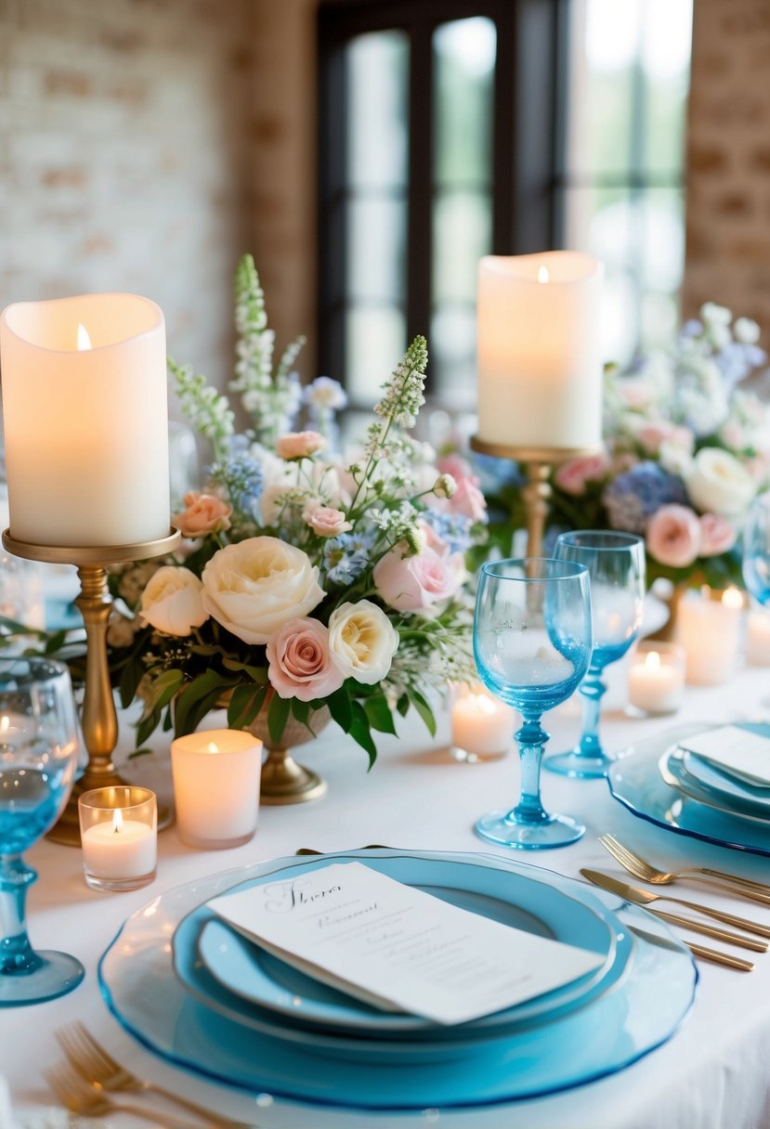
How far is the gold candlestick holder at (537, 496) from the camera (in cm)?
161.2
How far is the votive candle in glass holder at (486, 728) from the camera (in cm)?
132.2
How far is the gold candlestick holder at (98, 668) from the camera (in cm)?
114.6
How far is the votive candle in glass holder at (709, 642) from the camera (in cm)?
159.0
